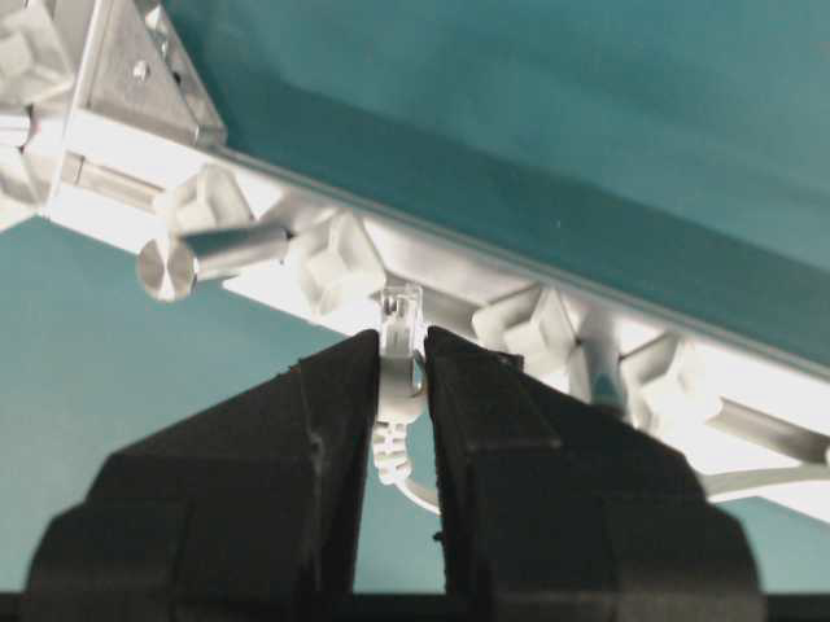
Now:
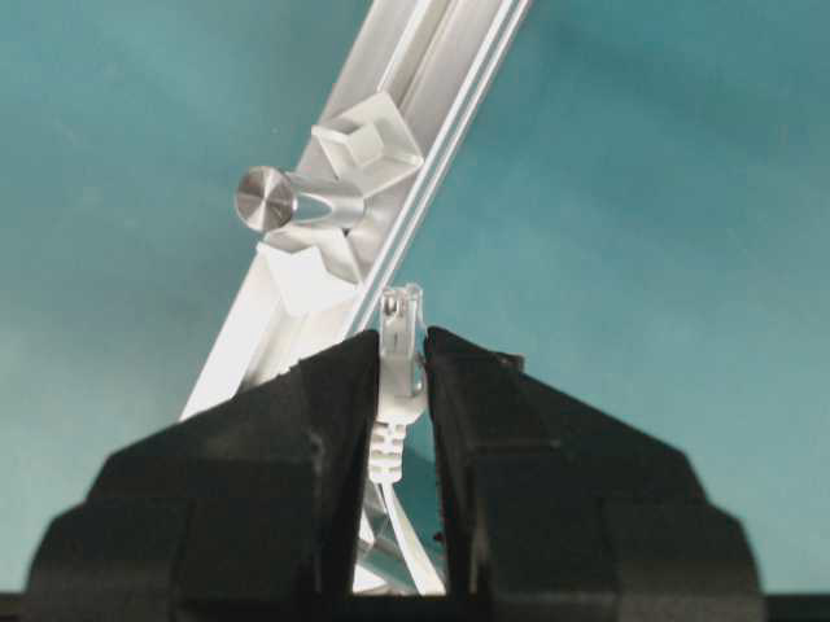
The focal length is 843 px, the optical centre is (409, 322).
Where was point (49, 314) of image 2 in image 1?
out of view
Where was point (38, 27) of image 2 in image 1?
out of view
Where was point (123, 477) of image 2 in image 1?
on the gripper
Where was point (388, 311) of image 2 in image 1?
moved
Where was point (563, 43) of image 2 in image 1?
out of view
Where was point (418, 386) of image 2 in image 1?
moved
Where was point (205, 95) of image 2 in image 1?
out of view
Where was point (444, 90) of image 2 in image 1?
out of view
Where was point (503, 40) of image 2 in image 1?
out of view
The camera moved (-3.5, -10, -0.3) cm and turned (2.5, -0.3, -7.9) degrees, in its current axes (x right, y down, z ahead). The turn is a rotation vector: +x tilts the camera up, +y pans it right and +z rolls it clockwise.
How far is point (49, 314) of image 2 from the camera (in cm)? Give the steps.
Match in image 1: out of view, so can't triangulate
Depth ≈ 25.7 cm
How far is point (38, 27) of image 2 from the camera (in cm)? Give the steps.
Match in image 1: out of view, so can't triangulate
Depth ≈ 25.2 cm
